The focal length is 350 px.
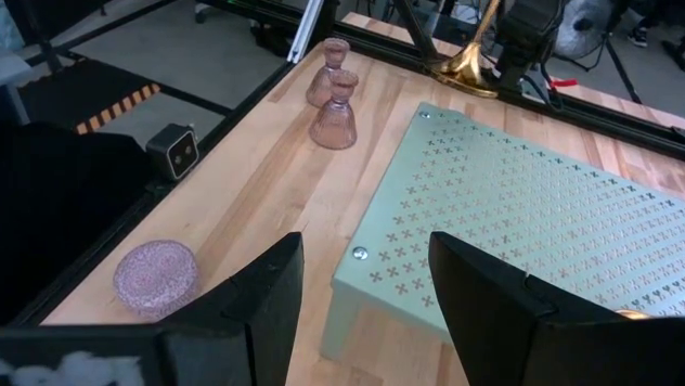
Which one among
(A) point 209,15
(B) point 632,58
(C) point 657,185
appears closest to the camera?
(C) point 657,185

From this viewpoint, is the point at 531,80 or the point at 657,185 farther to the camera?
the point at 531,80

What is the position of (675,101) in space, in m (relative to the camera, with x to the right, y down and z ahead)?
(2.671, -0.733, 2.818)

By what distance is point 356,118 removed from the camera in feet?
1.78

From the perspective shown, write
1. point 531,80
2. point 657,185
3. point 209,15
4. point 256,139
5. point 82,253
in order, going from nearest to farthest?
point 82,253, point 256,139, point 657,185, point 531,80, point 209,15

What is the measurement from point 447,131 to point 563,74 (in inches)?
124.78

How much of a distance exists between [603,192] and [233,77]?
6.996 ft

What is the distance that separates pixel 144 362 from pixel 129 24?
2945 millimetres

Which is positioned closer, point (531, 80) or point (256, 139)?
point (256, 139)

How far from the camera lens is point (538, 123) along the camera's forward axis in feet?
2.07

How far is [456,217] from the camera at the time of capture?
25.0 cm

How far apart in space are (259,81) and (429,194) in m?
2.06

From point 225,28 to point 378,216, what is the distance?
2.73m

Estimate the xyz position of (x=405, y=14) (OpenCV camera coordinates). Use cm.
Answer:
(11.2, -31.4, 61.8)

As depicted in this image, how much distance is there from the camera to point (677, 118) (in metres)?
0.72

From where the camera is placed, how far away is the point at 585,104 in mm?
661

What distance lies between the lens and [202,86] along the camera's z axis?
6.597 ft

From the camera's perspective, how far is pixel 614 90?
9.252ft

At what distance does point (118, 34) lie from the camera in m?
2.24

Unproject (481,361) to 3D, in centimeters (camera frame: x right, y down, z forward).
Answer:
(3.1, 3.7, 7.8)

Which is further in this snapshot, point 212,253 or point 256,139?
point 256,139

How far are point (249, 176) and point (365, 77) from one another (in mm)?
318

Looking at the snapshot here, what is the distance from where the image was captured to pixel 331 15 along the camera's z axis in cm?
66.6
